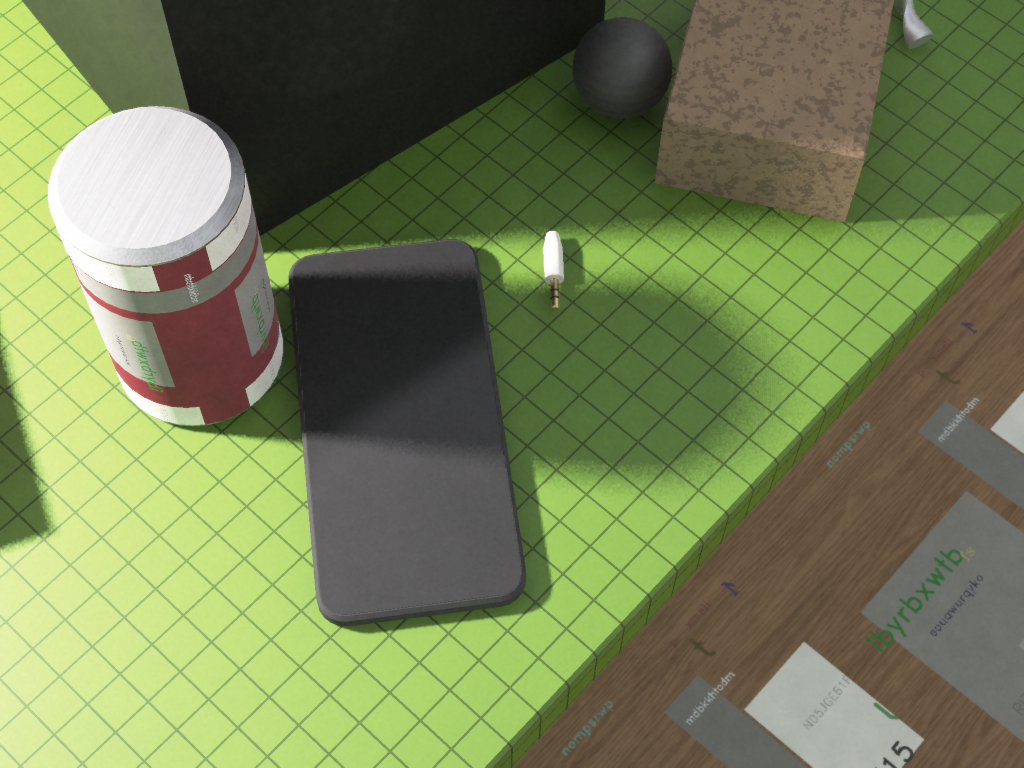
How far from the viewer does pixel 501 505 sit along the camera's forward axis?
61.9cm

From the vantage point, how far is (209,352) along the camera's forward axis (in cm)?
59.5

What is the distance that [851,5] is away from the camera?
2.267 ft

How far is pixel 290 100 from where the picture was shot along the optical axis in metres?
0.632

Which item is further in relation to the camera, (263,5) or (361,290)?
(361,290)

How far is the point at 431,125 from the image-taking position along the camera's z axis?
2.324 feet

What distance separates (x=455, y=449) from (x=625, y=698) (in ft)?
2.425

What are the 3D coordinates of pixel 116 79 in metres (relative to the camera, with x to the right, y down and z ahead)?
(-0.162, -0.125, 0.673)

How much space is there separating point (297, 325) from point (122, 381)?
72mm

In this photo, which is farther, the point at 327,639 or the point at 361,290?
the point at 361,290

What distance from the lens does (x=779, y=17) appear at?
68.7 centimetres

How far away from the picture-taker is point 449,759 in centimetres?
58.0

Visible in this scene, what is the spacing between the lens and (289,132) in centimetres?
64.7

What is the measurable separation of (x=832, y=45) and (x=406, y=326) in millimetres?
212

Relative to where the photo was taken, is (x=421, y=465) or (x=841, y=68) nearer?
(x=421, y=465)

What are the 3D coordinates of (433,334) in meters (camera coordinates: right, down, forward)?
(-0.031, -0.020, 0.655)

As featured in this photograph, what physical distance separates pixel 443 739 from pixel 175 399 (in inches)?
6.39
